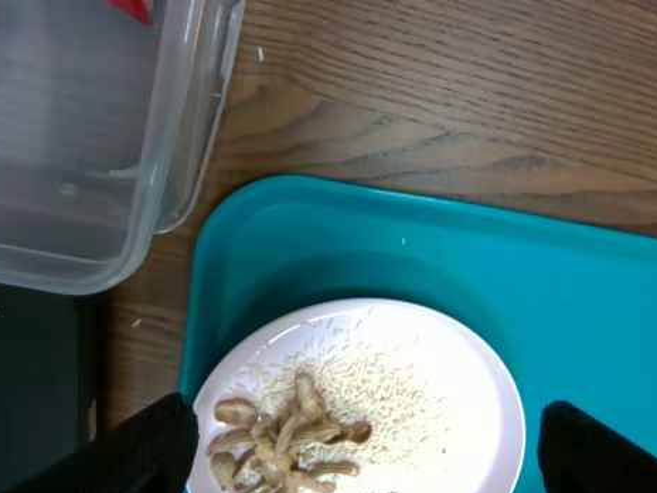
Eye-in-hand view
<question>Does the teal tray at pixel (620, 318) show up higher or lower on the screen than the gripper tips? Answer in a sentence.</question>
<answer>The teal tray at pixel (620, 318) is higher in the image.</answer>
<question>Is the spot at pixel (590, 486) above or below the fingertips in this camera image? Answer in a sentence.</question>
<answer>In the camera image, the spot at pixel (590, 486) is below the fingertips.</answer>
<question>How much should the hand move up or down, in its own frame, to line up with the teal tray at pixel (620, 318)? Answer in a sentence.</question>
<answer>The up/down offset of the teal tray at pixel (620, 318) from the tool axis, in the gripper's frame, is 3.1 inches down.</answer>
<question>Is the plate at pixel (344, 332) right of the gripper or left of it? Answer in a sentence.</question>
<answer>The lateral correction needed for the plate is to the left.</answer>
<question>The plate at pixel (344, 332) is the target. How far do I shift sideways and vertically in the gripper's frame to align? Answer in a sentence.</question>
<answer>The sideways and vertical offset from the gripper's axis to the plate at pixel (344, 332) is 0.5 inches left and 2.8 inches down.</answer>
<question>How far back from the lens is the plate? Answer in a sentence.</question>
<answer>As far as I can tell, the plate is 9.6 inches from the camera.</answer>
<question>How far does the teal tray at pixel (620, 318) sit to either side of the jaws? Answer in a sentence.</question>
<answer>Relative to the jaws, the side-to-side position of the teal tray is 5.8 inches right.</answer>
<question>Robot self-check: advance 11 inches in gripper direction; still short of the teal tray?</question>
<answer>no</answer>
